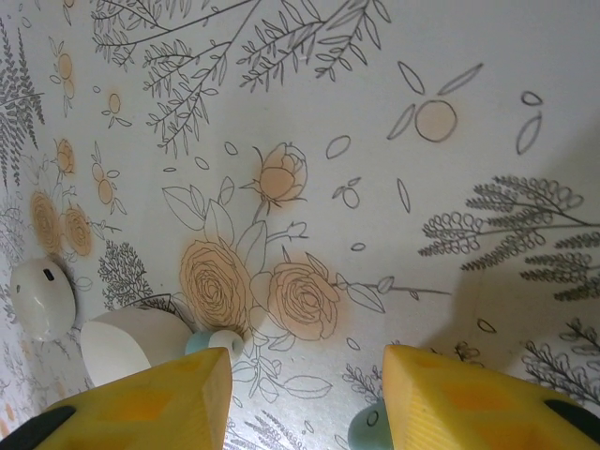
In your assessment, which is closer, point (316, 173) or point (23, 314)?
point (316, 173)

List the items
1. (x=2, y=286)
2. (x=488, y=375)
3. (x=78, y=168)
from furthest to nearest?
1. (x=2, y=286)
2. (x=78, y=168)
3. (x=488, y=375)

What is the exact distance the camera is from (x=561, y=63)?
68mm

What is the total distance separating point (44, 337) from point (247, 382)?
150 mm

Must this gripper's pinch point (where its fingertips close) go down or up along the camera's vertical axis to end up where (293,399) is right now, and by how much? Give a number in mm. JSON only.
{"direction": "down", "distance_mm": 25}

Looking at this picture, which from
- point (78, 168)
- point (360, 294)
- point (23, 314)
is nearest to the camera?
point (360, 294)

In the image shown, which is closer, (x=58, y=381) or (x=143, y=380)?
(x=143, y=380)

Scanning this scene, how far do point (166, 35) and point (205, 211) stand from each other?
6.3 cm

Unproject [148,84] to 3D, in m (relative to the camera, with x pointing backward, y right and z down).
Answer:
(-0.138, -0.058, -0.053)

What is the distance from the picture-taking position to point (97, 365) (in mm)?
154

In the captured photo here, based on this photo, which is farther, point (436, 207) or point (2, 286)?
point (2, 286)

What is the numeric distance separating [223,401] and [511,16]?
10.3 cm

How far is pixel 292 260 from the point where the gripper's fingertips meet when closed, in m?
0.033

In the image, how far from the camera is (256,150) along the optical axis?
4.48 inches

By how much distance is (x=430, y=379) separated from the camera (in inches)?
2.81

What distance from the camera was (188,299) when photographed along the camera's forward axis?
15.0 centimetres

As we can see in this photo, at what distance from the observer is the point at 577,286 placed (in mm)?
73

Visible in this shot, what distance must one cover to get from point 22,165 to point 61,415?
219 millimetres

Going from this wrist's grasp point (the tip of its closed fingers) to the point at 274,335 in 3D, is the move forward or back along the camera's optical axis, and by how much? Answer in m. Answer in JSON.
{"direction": "forward", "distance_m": 0.033}

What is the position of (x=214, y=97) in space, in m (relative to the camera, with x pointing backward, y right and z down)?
(-0.120, -0.029, -0.041)

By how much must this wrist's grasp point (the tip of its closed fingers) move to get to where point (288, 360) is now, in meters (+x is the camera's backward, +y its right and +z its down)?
(-0.031, -0.006, 0.011)

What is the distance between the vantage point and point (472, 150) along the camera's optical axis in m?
0.079

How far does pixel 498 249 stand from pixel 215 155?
90 millimetres

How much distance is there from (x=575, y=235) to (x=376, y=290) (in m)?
0.047

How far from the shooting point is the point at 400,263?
0.094 m

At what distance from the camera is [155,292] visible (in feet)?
0.537

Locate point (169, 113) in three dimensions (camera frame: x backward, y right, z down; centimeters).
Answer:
(-13.4, -4.9, -4.1)
